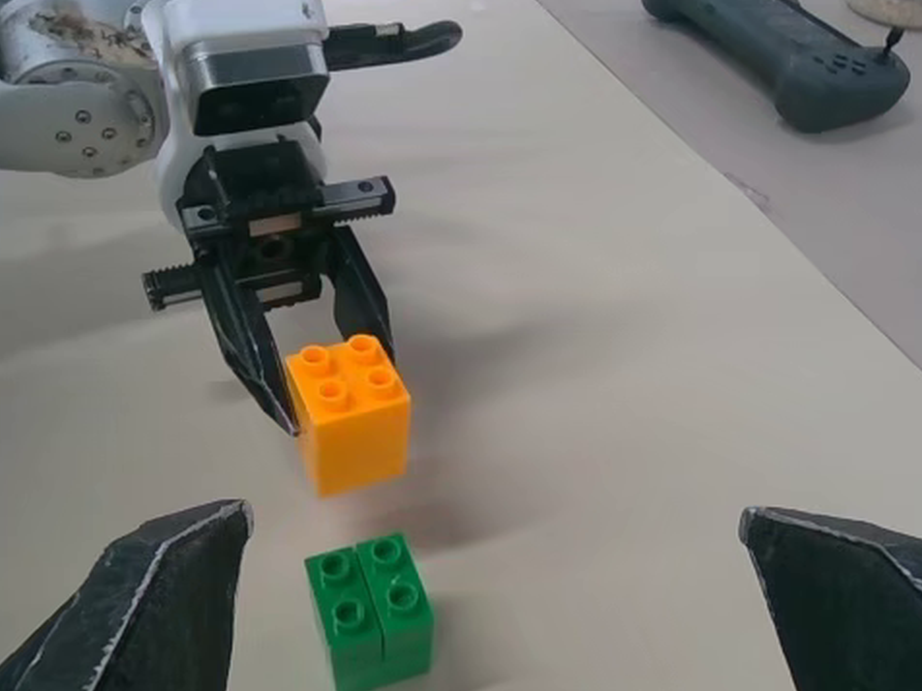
> The orange cube at (x=353, y=403) width?
Roughly 3.2 centimetres.
> Need depth of the orange cube at (x=353, y=403) from the camera.
Roughly 22.6 centimetres.
